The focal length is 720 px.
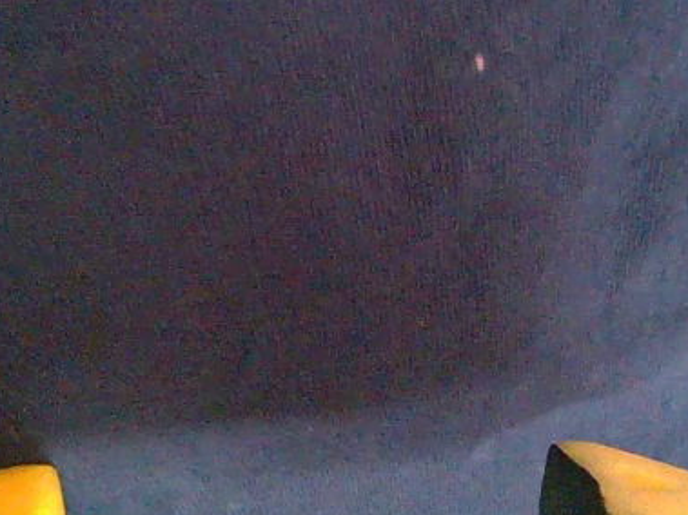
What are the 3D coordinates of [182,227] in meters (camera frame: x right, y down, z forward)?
(-0.019, -0.003, 0.082)

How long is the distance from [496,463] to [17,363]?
0.077 metres

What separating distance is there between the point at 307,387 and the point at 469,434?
0.030 metres

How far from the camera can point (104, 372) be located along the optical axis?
0.087 meters

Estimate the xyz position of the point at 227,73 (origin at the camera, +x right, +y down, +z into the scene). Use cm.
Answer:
(-1.3, -2.1, 7.8)

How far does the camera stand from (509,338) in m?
0.105

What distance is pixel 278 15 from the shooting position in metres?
0.077

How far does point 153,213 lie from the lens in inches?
3.14

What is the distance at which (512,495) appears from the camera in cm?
12.5

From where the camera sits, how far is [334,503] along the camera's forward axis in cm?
11.5

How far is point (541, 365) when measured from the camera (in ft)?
0.361

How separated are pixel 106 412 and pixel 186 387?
0.010m

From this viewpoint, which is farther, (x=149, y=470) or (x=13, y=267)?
(x=149, y=470)

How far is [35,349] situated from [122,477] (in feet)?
0.084

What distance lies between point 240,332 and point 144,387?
1.4cm

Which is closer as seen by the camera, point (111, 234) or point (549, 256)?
point (111, 234)

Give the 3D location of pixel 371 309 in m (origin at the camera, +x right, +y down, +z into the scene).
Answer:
(0.004, 0.007, 0.097)

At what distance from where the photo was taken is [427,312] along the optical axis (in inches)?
3.91

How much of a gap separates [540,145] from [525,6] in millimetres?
18

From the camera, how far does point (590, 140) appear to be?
0.319 ft
